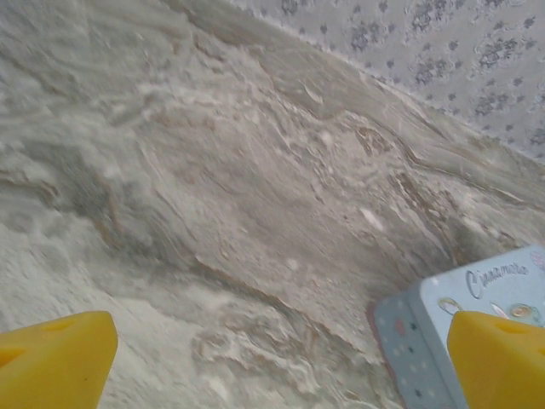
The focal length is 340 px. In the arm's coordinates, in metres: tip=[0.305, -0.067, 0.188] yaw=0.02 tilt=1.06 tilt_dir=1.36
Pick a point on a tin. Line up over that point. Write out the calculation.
Tin: at (502, 285)
Going straight down, the gripper lands at: (188, 381)
Offset right in the picture ≈ 0.235 m
Offset up in the picture ≈ 0.072 m
Picture right, in the arm's axes = (cos(yaw), sin(yaw)) = (cos(0.02), sin(0.02)) = (1.000, 0.020)
Picture up, in the arm's axes = (-sin(yaw), cos(yaw)) = (-0.020, 1.000)
Move = offset right × picture right + offset up × picture up = 0.235 × (1.000, 0.020) + 0.072 × (-0.020, 1.000) = (0.234, 0.077) m
Target = tip + move = (0.305, -0.067) + (0.234, 0.077) = (0.539, 0.010) m
Length of the move = √(0.234² + 0.077²) = 0.246 m
Lined up already (within 0.02 m)? 0.246 ≥ 0.02, so no
